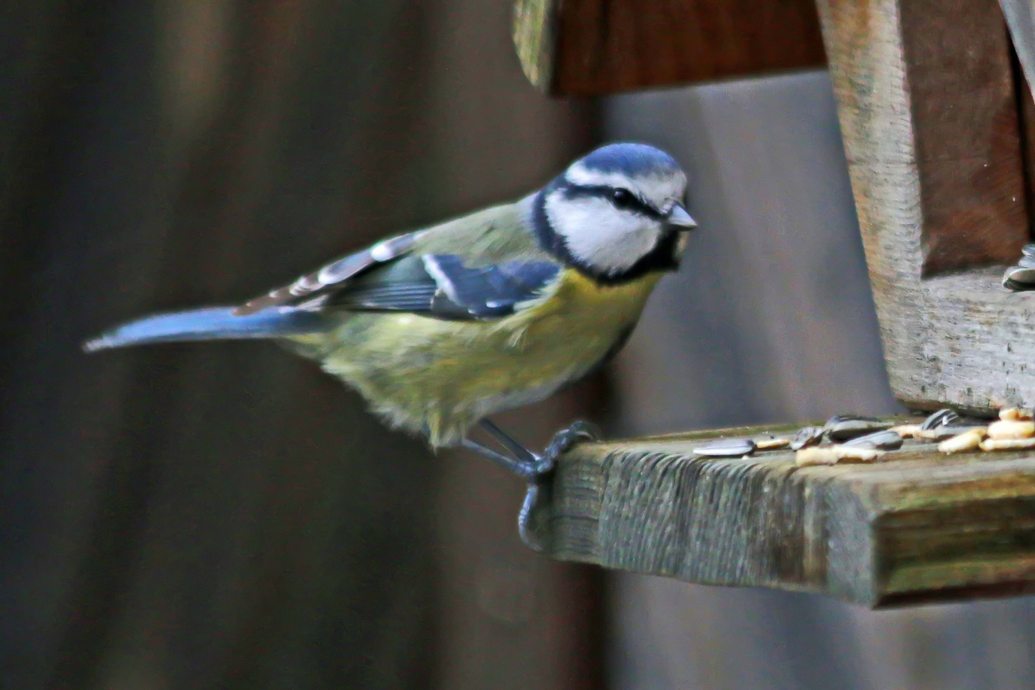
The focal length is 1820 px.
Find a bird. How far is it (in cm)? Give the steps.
Location: (477, 307)
Endpoints: (88, 349), (684, 245)
Apparent span = √((684 − 88)² + (349 − 245)²) = 605 px
Actual span ≈ 11.0 cm
Depth = focal length × actual span / apparent span = 1820 × 11.0 / 605 = 33.1 cm
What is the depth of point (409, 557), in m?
0.352
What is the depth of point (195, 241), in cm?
33.4
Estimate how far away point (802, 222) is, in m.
0.355
